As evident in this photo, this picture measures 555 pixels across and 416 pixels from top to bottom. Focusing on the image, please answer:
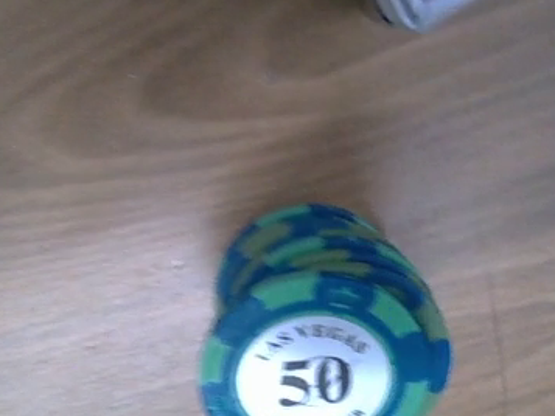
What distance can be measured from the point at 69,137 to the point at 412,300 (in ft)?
0.23

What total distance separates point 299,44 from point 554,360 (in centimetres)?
9.2

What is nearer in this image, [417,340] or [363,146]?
[417,340]

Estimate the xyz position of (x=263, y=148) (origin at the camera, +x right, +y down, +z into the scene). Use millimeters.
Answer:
(-3, -11, 121)

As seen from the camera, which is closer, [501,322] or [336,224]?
[336,224]

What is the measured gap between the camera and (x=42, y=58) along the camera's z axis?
0.370 feet

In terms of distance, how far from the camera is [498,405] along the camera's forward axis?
145 mm

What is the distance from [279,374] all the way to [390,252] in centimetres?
2.9

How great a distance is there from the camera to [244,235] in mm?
124

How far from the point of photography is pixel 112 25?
0.11m

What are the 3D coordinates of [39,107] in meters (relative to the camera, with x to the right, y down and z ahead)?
(-0.045, -0.019, 0.115)

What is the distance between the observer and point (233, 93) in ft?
0.39

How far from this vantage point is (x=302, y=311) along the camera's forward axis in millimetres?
98

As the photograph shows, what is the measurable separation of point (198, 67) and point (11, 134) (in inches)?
1.52

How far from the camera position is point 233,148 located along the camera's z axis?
0.12 metres

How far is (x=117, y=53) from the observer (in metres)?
0.11

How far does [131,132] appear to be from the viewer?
0.12m

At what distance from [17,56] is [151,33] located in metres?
0.03

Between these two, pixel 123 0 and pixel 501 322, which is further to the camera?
pixel 501 322

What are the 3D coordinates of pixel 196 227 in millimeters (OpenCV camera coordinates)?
(-17, 4, 125)

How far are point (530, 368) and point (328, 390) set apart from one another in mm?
63
